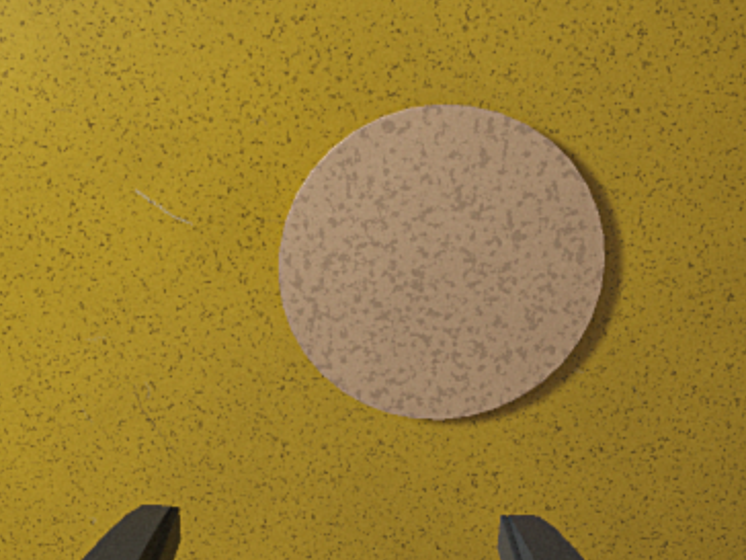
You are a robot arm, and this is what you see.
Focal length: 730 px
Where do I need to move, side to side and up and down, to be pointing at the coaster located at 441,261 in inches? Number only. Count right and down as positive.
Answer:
[+1.2, -1.0]
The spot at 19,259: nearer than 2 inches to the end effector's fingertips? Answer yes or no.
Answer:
No
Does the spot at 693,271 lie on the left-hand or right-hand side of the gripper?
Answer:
right
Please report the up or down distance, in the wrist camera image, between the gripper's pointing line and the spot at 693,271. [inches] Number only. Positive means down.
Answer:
-0.8
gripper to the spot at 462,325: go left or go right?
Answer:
right
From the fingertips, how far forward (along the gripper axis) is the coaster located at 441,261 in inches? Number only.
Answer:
3.9
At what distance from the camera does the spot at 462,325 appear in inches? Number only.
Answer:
9.3
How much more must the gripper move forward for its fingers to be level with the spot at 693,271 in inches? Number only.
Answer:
4.2
